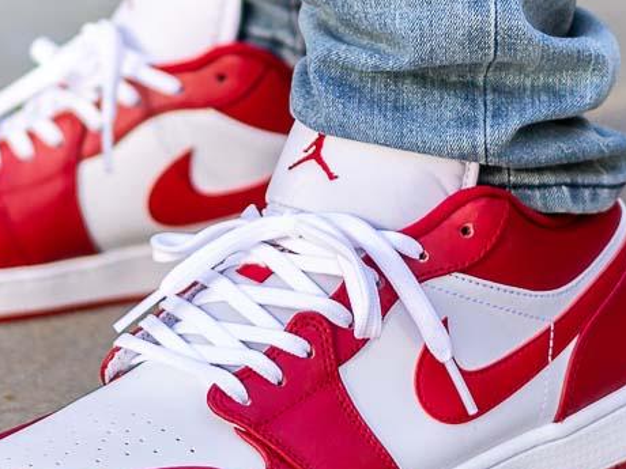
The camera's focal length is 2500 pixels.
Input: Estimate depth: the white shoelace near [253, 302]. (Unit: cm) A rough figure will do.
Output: 91 cm
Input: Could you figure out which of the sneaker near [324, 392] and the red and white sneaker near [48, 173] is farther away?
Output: the red and white sneaker
